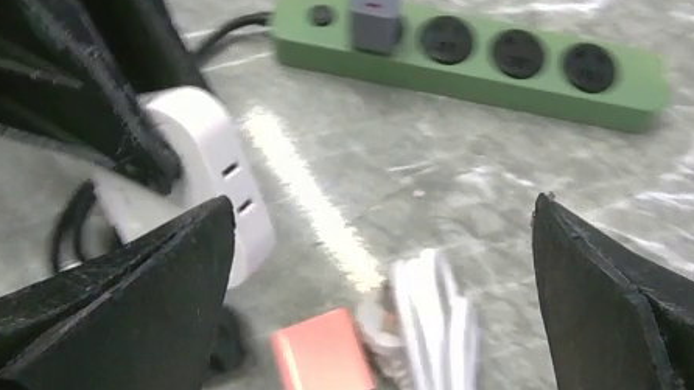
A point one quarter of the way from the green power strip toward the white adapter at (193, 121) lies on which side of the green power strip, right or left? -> Left.
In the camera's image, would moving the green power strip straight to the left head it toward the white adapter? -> Yes.
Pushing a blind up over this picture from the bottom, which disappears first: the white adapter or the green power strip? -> The white adapter.
